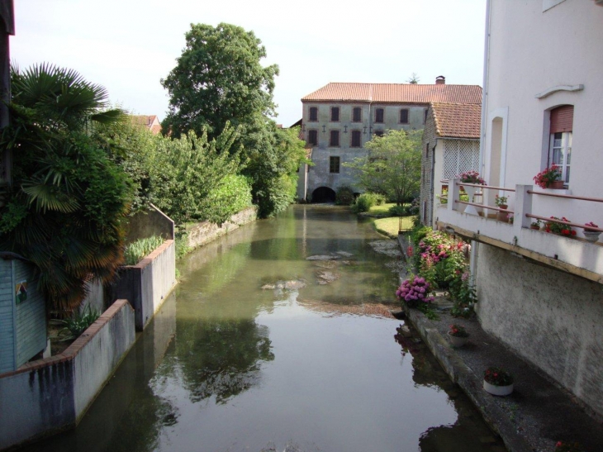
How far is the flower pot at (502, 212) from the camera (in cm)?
1030.5
